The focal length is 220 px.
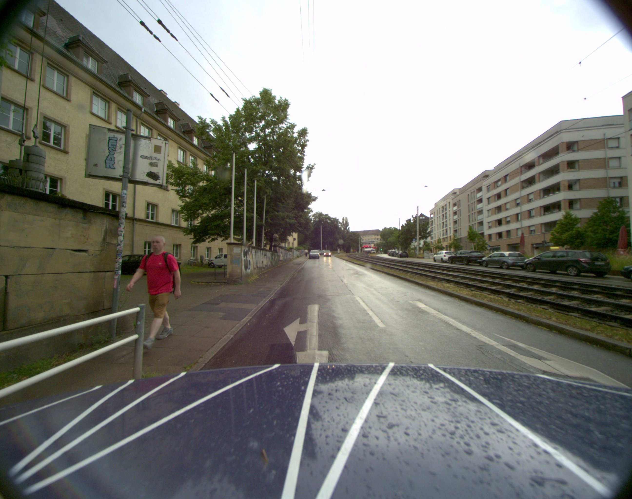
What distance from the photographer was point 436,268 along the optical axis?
19.5 metres

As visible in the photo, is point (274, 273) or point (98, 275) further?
point (274, 273)

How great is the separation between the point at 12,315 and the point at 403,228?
58.8 metres

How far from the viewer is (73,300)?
3.18 metres

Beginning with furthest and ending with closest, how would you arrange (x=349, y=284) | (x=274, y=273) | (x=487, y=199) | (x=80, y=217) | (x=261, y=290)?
(x=487, y=199) → (x=274, y=273) → (x=349, y=284) → (x=261, y=290) → (x=80, y=217)

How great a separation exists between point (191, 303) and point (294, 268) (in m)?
11.7

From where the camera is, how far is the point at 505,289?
881cm

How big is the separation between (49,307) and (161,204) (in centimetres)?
2507

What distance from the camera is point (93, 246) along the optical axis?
11.3 feet

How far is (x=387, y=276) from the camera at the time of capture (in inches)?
513

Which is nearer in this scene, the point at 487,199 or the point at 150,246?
the point at 150,246

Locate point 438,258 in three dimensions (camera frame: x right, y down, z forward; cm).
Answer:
(1626, 94, 2973)

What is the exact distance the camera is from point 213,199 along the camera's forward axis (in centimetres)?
1628

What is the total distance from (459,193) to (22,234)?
81569mm

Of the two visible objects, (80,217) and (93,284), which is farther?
(93,284)

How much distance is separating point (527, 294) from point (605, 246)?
36.7 metres

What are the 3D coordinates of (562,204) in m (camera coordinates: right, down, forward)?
(36.71, -7.18, 33.27)

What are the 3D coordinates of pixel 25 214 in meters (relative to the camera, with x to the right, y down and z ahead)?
(-3.50, -0.45, 2.67)

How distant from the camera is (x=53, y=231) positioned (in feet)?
9.62

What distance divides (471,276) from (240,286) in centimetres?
1299

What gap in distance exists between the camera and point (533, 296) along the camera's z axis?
765cm

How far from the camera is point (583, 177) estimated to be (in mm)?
32588

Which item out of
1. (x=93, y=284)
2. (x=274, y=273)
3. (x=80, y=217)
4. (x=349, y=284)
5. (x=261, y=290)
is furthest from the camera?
(x=274, y=273)
